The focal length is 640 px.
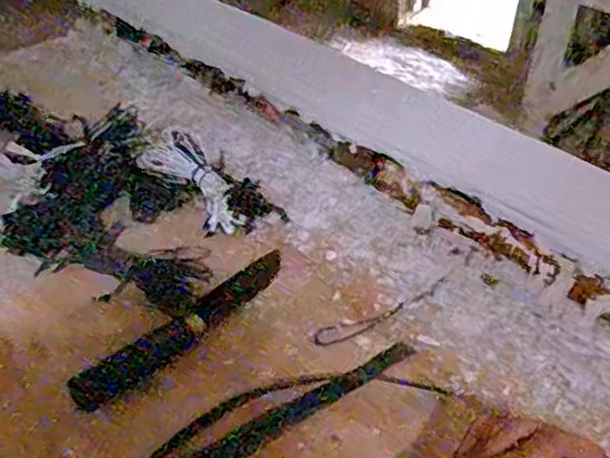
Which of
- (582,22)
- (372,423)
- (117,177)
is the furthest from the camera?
(582,22)

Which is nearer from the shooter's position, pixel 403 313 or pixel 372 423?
pixel 372 423

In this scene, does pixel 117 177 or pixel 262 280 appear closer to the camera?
pixel 262 280

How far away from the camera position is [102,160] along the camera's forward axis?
615mm

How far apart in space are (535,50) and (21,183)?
1.212 m

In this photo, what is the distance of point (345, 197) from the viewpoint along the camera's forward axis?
66.1cm

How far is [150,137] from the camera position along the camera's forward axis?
0.636 m

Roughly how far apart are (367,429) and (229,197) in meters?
0.247

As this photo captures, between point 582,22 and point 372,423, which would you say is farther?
point 582,22

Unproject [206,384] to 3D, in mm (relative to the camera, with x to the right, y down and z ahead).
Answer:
(-72, 115, 472)

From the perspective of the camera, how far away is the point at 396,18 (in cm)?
268.8

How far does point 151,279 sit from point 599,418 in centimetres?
36.6

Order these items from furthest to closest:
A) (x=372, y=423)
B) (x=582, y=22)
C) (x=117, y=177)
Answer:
(x=582, y=22), (x=117, y=177), (x=372, y=423)

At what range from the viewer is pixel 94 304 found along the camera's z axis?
0.524 meters

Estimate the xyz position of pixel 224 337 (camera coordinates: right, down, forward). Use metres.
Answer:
(-0.064, 0.087, 0.508)

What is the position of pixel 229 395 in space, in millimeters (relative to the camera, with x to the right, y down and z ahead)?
(-55, 122, 468)

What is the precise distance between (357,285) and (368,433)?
0.144 meters

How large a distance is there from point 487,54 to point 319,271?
6.941 ft

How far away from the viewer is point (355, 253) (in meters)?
0.595

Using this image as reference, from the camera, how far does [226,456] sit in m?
0.436

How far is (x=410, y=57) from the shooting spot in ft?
8.464

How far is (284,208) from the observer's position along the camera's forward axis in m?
0.652

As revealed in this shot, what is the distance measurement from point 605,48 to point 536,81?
6.55 inches
